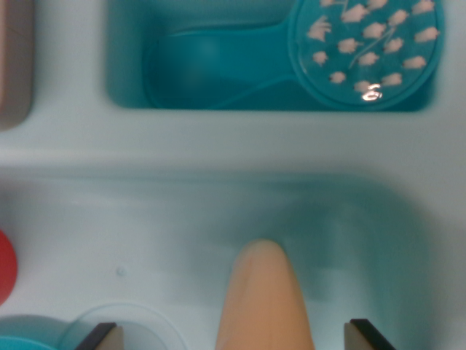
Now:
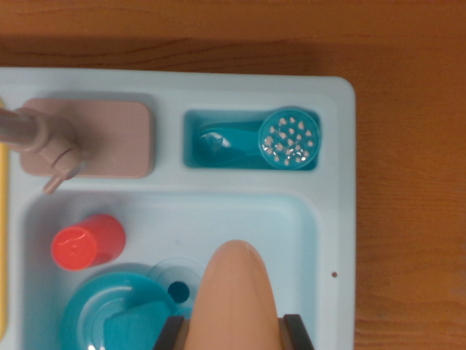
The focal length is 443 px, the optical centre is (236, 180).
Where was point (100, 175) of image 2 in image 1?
out of view
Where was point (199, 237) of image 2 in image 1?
[162, 263]
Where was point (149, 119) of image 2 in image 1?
out of view
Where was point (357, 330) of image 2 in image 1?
out of view
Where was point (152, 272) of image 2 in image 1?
[70, 333]
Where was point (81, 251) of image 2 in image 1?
out of view
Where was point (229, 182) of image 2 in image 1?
[217, 142]
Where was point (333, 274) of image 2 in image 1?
out of view
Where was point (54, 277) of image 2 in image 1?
out of view
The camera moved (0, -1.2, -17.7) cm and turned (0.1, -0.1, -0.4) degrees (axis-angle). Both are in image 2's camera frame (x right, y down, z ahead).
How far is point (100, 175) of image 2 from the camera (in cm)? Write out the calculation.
In image 1: out of view, so can't triangulate
Estimated depth ≈ 28.3 cm
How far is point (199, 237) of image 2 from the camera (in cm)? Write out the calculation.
In image 1: (162, 263)
Lens distortion: small
Corrected for the turn = (162, 263) rotated by (-0.1, 0.1, 0.4) degrees = (162, 263)
Shift in x = 162 - 199 = -37 px
Pixels from centre = 162 - 236 = -74 px
Depth = (focal length * move right - pixels from centre * move ahead) / shift = (443 * 0 - (-74) * (-17.7)) / (-37) = (0 - 1309.8) / (-37) = -1309.8 / (-37) = 35.4 cm
